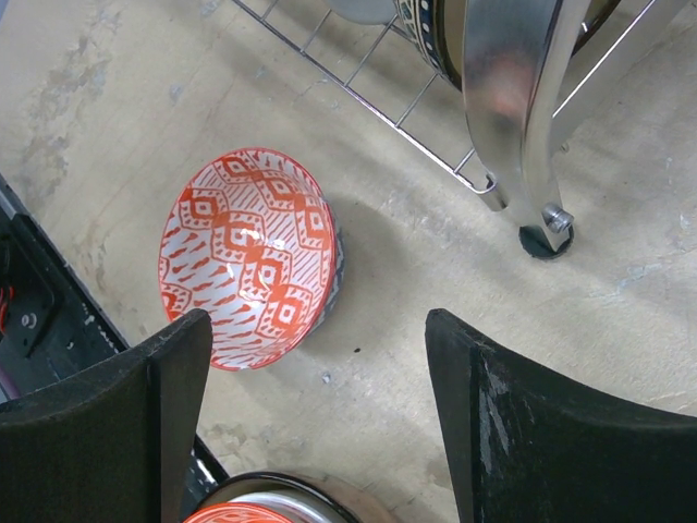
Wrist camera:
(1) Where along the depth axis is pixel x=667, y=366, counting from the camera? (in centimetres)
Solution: 20.2 cm.
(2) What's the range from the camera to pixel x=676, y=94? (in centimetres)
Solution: 21.4 cm.
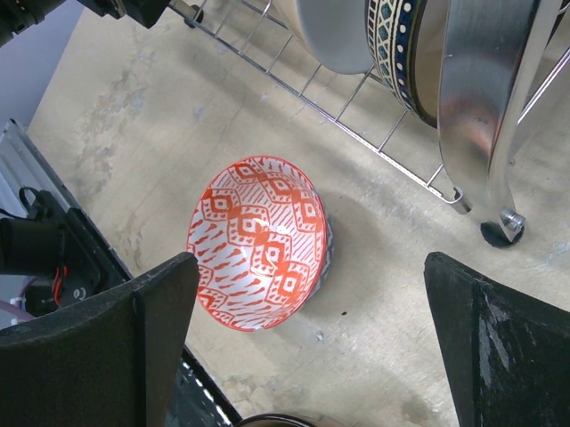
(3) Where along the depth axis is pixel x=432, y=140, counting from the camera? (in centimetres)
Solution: 25.6 cm.
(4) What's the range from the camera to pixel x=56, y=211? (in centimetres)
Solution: 50.6 cm.
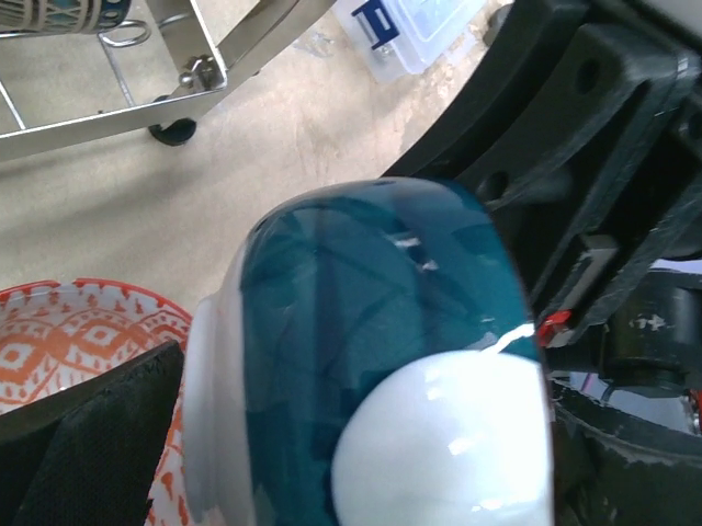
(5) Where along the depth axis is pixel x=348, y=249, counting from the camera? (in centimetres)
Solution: 8.6 cm.
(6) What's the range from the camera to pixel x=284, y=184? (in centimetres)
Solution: 27.6 cm.
